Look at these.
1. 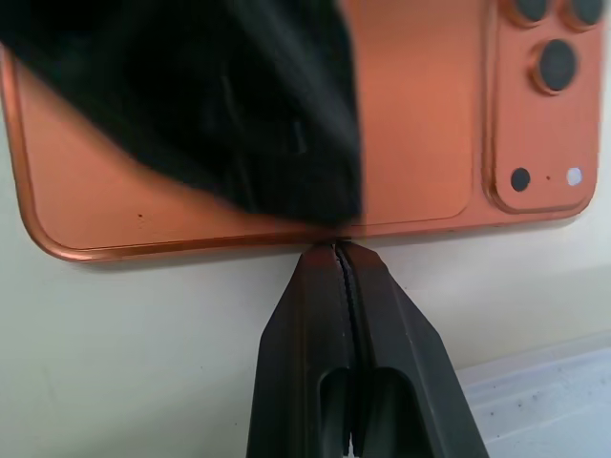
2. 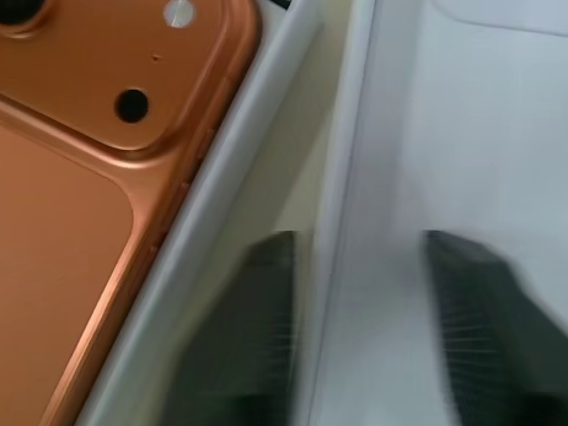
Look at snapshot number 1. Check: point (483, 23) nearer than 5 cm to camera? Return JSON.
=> {"result": false}
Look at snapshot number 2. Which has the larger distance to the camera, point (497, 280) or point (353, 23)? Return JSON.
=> {"result": "point (353, 23)"}
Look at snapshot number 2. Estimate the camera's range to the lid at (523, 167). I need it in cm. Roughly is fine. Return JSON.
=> {"result_cm": 10}
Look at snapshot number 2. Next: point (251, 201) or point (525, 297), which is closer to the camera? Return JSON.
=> {"result": "point (525, 297)"}
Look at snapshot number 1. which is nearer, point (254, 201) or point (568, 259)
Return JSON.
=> {"result": "point (254, 201)"}
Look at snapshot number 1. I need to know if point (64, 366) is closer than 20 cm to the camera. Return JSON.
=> {"result": true}
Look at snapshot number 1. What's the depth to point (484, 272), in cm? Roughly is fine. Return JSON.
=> {"result_cm": 11}
